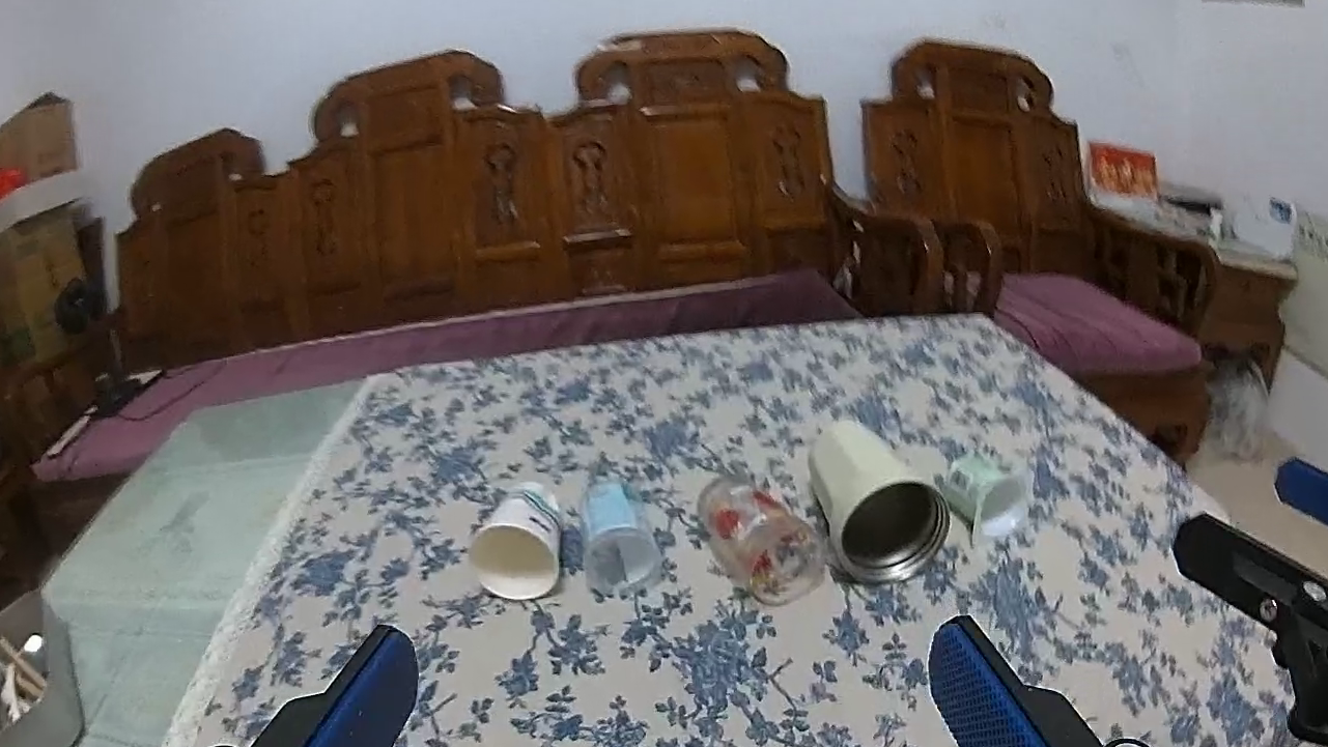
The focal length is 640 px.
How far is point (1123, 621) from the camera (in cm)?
39.6
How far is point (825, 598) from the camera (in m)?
0.463
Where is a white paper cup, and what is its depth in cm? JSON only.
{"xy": [517, 545], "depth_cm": 46.4}
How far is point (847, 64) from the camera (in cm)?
139.0
